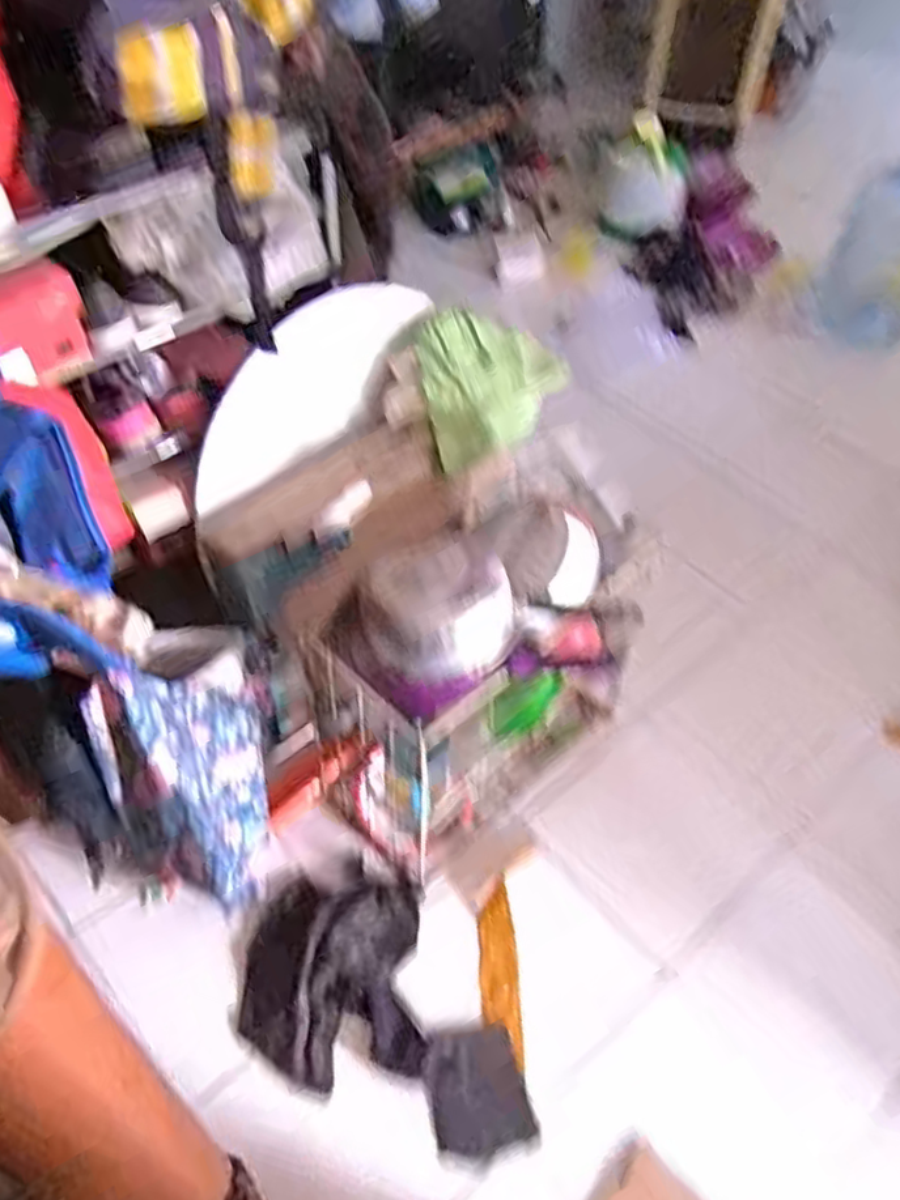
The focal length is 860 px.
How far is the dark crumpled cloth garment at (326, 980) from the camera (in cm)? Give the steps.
Endpoints: (324, 882), (324, 1097)
Actual size ~ 29.7 cm
Size in the image = 1097 - 882 = 215 px
Depth = focal length * actual size / size in the image = 860 * 29.7 / 215 = 118.8 cm
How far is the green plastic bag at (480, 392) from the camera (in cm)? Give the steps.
Endpoints: (454, 306), (454, 476)
Actual size ~ 25.9 cm
Size in the image = 476 - 306 = 170 px
Depth = focal length * actual size / size in the image = 860 * 25.9 / 170 = 131.0 cm
